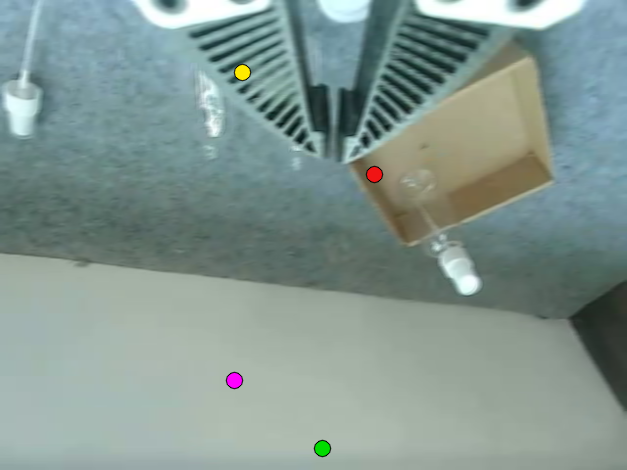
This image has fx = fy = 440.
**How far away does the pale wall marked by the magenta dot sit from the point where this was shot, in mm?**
I'd say 433 millimetres.

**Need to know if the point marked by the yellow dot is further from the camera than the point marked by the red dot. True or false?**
false

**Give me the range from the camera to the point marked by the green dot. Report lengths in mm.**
It's about 418 millimetres away.

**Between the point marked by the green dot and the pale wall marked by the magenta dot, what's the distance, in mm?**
They're about 105 millimetres apart.

